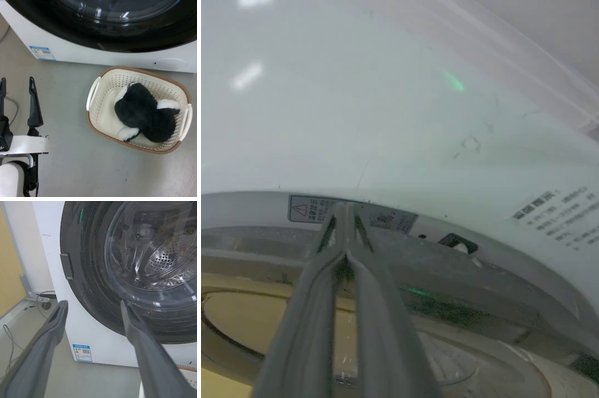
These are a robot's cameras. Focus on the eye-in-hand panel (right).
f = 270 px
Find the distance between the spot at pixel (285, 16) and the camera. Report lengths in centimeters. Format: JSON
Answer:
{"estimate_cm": 8.0}
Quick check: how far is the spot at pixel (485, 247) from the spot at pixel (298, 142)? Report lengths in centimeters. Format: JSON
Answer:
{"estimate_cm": 10.9}
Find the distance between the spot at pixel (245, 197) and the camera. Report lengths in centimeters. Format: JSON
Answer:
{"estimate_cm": 13.7}
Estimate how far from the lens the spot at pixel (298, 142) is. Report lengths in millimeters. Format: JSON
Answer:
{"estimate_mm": 113}
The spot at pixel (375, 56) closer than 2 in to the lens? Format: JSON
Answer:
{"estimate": false}
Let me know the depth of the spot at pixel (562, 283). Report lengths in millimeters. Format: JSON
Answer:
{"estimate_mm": 174}
